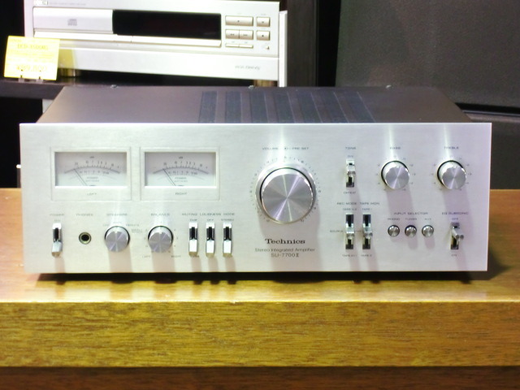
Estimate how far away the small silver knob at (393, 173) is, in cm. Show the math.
Opposite edges: (395, 161), (395, 189)
Actual size ≈ 2.8 cm
Size in pixels = 189 - 161 = 28 px
Focal length ≈ 1680 px
Depth = focal length × actual size / size in pixels = 1680 × 2.8 / 28 = 168.0 cm
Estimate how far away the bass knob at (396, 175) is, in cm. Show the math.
Opposite edges: (395, 160), (395, 189)
Actual size ≈ 2.8 cm
Size in pixels = 189 - 160 = 29 px
Depth = focal length × actual size / size in pixels = 1680 × 2.8 / 29 = 162.2 cm
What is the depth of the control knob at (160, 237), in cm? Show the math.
Opposite edges: (160, 225), (160, 252)
Actual size ≈ 2.5 cm
Size in pixels = 252 - 225 = 27 px
Depth = focal length × actual size / size in pixels = 1680 × 2.5 / 27 = 155.6 cm
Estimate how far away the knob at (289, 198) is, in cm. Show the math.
Opposite edges: (258, 195), (314, 195)
Actual size ≈ 5.2 cm
Size in pixels = 314 - 258 = 56 px
Depth = focal length × actual size / size in pixels = 1680 × 5.2 / 56 = 156.0 cm
